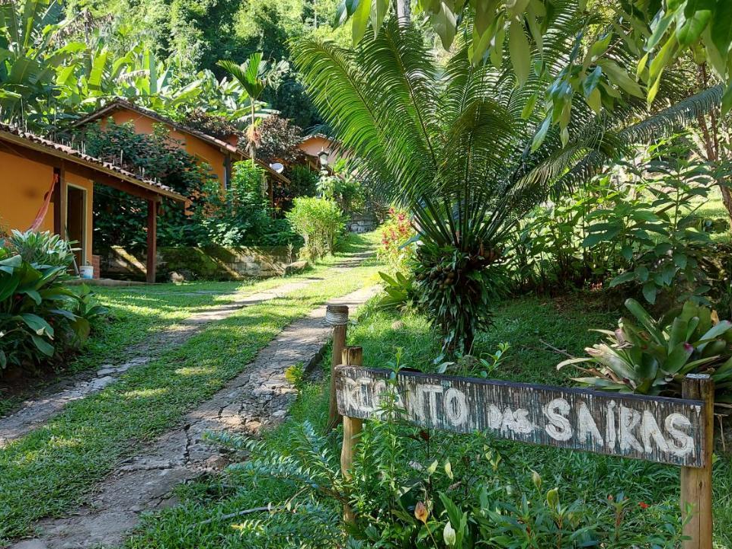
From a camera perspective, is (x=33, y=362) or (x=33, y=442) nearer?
(x=33, y=442)

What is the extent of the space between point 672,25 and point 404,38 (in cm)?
398

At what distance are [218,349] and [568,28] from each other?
16.0 feet

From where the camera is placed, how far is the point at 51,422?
5.30 m

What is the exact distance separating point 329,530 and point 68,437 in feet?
10.6

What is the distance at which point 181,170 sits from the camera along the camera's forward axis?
18590mm

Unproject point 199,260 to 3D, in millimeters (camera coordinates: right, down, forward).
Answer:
(-4226, -368, 16356)

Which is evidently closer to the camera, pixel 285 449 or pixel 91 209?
pixel 285 449

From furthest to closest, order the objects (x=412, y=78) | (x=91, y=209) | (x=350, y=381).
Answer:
(x=91, y=209)
(x=412, y=78)
(x=350, y=381)

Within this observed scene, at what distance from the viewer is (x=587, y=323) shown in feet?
22.3

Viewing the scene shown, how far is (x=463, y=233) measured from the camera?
599 centimetres

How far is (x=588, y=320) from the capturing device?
686cm

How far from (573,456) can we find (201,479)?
2388mm

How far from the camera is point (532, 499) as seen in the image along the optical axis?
2582 mm

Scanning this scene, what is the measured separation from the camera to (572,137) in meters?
5.55

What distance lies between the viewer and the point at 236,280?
633 inches

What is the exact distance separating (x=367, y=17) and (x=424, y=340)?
17.7ft

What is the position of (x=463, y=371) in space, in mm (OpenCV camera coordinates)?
(467, 466, 3174)

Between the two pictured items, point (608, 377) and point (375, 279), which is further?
point (375, 279)

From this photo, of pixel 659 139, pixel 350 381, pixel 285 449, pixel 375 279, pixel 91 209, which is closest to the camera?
pixel 350 381

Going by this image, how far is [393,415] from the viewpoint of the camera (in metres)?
2.68

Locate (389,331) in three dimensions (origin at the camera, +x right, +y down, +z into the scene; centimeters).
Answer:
(27, 66, 756)

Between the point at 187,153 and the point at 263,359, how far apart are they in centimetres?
1337
